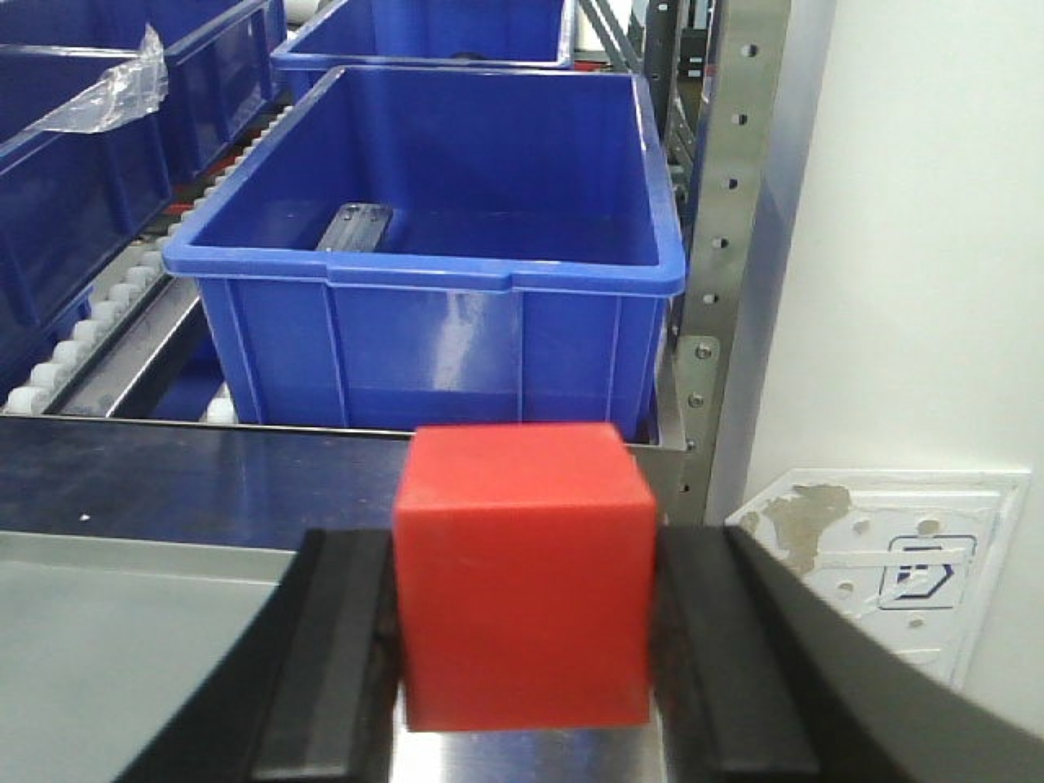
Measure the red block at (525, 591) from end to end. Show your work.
Physical size ~ 4.3 cm
Edges: (525, 424), (525, 728)
Size in pixels = 728 - 424 = 304 px
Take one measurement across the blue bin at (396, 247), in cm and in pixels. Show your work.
Physical size ~ 34.2 cm
Edges: (172, 240), (682, 256)
Size in pixels = sqrt((682 - 172)**2 + (256 - 240)**2) = 510 px
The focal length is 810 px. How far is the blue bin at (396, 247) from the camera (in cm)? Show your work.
Depth = focal length * physical size / size in pixels = 810 * 34.2 / 510 = 54.3 cm
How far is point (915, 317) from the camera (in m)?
0.765
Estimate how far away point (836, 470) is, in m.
0.833
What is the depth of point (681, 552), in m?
0.105
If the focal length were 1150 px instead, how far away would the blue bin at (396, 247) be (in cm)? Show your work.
Depth = focal length * physical size / size in pixels = 1150 * 34.2 / 510 = 77.1 cm
